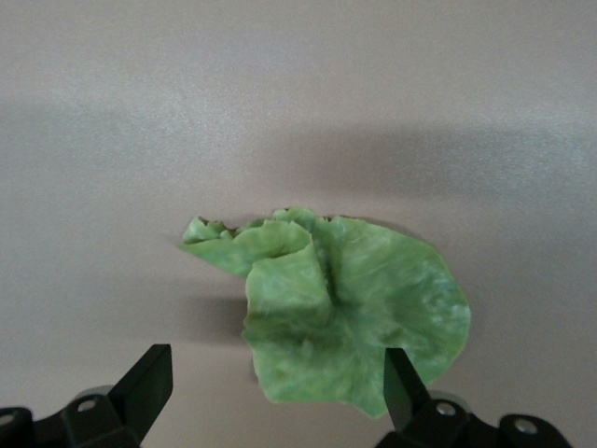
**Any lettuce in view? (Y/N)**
Y

